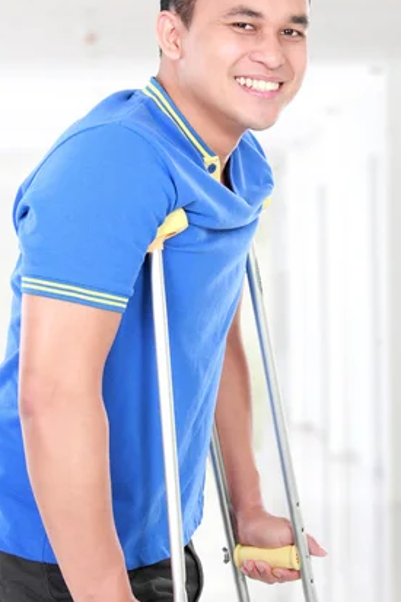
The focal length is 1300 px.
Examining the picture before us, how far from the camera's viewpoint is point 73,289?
1438 mm

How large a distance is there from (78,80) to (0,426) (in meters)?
9.83

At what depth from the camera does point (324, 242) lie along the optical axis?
47.6 ft

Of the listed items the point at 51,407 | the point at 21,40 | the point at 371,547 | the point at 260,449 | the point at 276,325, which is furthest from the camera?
the point at 276,325

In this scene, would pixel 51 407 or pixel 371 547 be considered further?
pixel 371 547

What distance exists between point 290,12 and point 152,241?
0.38 m

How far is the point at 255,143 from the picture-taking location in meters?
2.00

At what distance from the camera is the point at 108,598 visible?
1.47m

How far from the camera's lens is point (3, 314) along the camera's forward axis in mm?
12989

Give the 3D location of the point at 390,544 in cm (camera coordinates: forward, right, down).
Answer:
(738, 107, 138)

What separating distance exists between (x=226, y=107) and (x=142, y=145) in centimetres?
19

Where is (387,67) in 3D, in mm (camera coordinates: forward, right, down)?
(9594, 1374, -1717)

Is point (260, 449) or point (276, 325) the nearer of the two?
point (260, 449)

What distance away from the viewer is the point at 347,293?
12.4 meters

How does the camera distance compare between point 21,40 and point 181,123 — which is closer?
point 181,123

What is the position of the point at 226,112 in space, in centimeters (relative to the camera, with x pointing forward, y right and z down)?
(167, 3, -24)

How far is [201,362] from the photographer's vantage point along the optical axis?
68.4 inches

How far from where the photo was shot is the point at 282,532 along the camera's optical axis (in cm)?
197

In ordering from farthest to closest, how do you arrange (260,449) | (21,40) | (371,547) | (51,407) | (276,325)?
(276,325), (260,449), (21,40), (371,547), (51,407)

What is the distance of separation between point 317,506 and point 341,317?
4317mm

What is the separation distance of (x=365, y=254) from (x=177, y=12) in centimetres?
980

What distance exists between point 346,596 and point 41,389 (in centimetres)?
475

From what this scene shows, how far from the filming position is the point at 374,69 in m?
10.2
